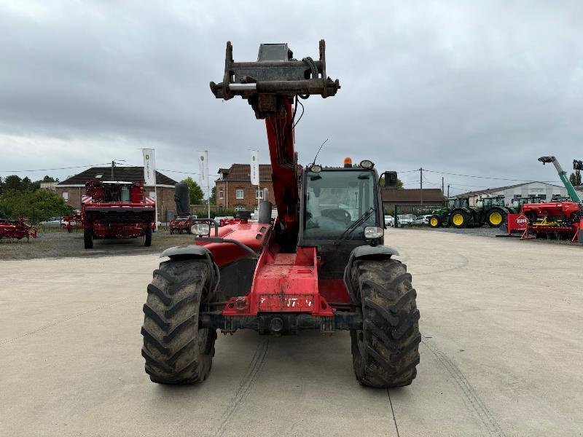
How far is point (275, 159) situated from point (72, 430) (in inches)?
124

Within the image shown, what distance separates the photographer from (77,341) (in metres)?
5.50

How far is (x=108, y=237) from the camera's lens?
1838 centimetres

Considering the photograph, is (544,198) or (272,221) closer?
(272,221)

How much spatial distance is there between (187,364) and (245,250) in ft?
5.15

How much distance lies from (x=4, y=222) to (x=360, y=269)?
827 inches

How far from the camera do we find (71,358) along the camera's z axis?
4867mm

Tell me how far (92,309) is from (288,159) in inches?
180

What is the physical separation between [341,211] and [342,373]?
1.81 m

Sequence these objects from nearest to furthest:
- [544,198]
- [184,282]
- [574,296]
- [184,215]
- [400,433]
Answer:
[400,433] < [184,282] < [184,215] < [574,296] < [544,198]

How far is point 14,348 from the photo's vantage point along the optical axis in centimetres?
524

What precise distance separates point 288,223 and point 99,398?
118 inches

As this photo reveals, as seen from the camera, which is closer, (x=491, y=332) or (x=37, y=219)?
(x=491, y=332)

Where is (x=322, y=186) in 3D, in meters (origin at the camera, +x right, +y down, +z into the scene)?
(0.37, -0.39, 5.25)

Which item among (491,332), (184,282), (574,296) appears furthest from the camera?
(574,296)

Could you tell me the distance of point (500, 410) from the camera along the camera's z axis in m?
3.61

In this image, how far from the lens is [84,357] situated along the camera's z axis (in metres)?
4.89

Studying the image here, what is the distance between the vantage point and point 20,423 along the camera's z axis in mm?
3357

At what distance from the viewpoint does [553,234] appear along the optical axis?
890 inches

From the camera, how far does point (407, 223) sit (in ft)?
143

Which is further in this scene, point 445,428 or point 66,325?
point 66,325

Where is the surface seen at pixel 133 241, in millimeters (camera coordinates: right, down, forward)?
(-8341, 1214, 23234)

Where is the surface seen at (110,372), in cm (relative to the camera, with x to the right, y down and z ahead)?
(-183, 156, 445)
